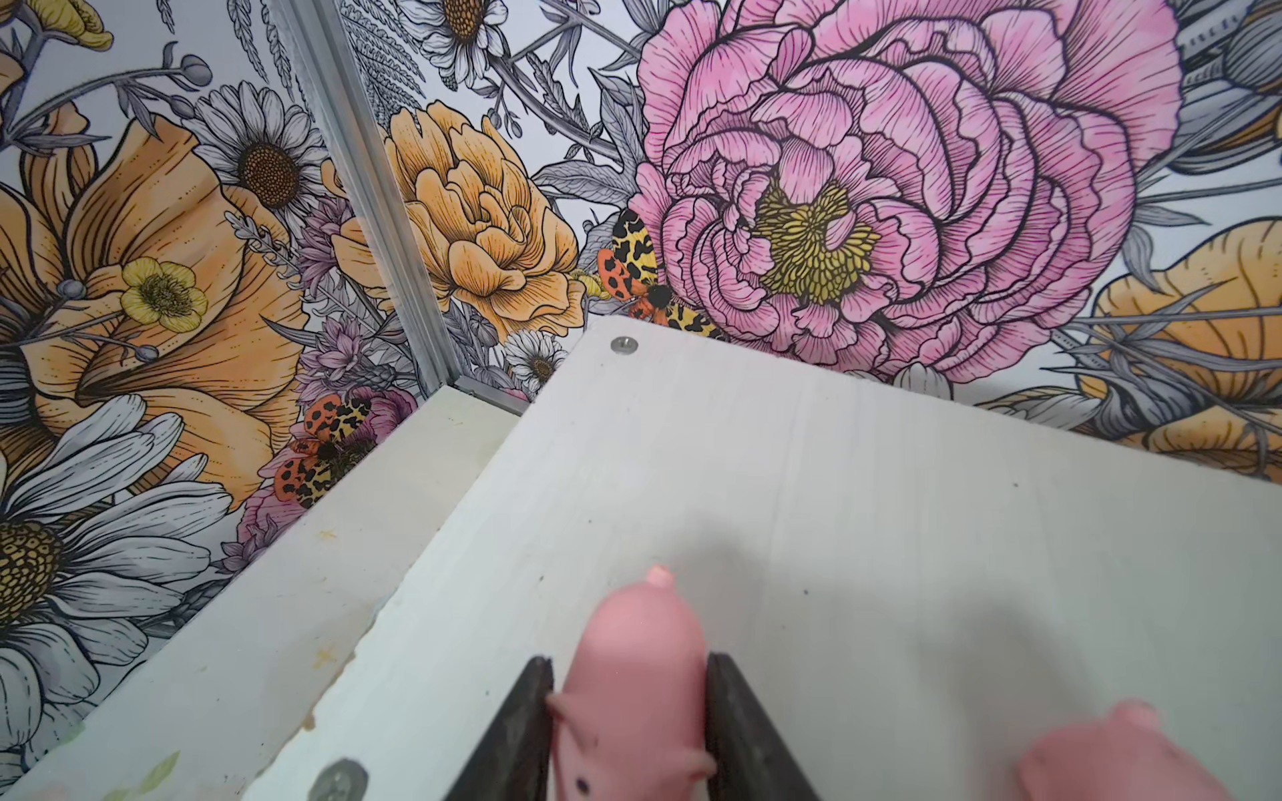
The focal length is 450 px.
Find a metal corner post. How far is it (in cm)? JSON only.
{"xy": [336, 62], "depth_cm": 44.7}
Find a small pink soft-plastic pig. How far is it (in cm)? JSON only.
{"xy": [1110, 757], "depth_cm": 8.4}
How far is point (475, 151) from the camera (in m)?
0.455
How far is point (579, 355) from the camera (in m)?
0.194
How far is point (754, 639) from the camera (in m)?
0.119
